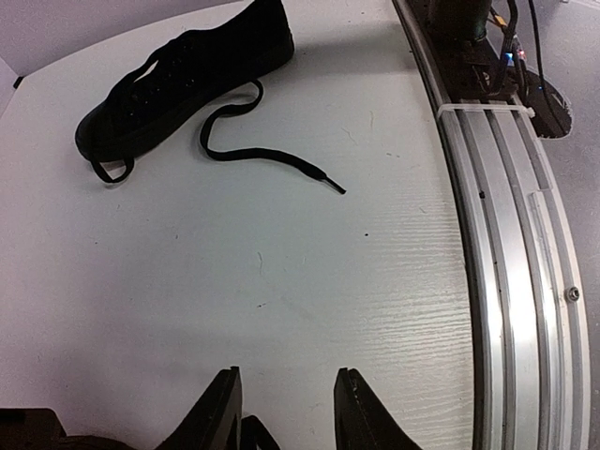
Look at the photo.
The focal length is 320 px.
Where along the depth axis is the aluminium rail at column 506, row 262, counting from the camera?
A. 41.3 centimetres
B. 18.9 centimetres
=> B
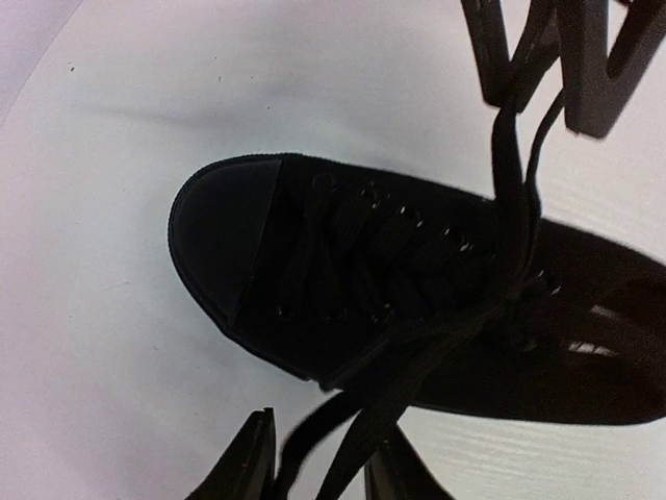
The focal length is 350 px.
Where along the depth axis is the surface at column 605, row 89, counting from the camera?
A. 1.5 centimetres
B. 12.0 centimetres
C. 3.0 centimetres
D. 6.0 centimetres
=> D
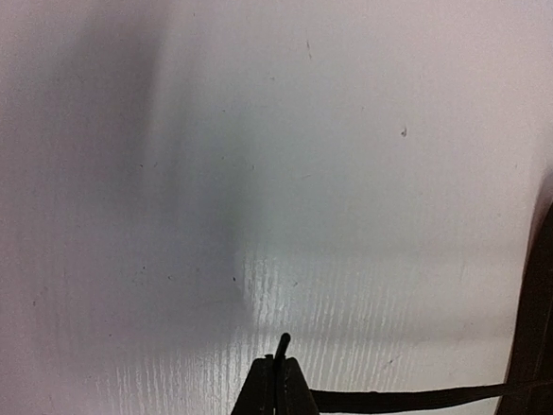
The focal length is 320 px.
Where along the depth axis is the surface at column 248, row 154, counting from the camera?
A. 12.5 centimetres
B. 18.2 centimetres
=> A
